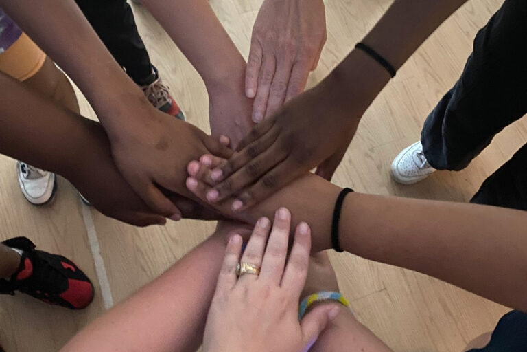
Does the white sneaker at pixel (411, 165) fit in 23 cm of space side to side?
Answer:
Yes
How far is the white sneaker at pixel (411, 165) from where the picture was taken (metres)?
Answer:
1.635
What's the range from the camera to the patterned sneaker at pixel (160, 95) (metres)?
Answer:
1.666
